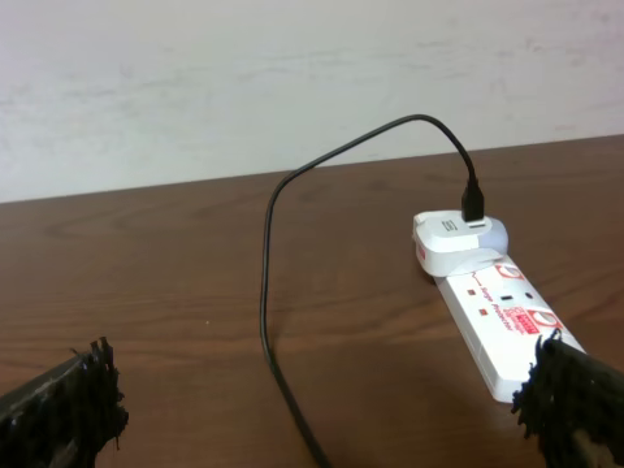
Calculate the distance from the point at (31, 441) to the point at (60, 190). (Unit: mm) 651 millimetres
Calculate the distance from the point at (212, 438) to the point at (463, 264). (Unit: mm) 223 millimetres
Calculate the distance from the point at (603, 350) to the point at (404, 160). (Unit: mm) 373 millimetres
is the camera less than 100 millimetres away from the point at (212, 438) no
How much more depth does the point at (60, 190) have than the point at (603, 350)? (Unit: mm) 331 millimetres
